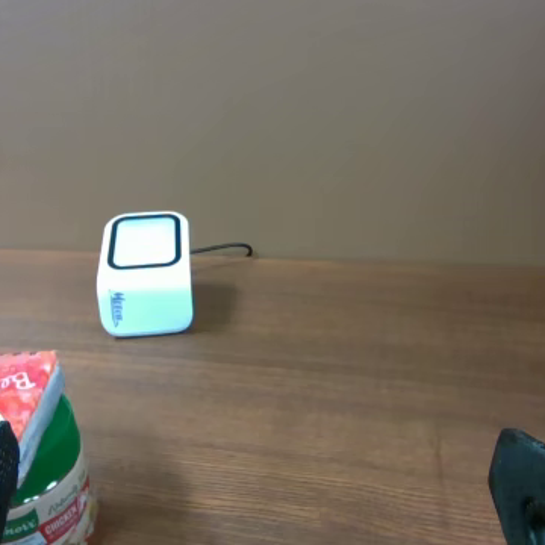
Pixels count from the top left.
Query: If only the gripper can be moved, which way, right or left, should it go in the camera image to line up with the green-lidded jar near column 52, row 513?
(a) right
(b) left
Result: (b) left
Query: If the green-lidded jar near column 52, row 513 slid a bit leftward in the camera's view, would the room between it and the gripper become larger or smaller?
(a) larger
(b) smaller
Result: (a) larger
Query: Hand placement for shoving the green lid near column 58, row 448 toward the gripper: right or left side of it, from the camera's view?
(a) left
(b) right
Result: (a) left
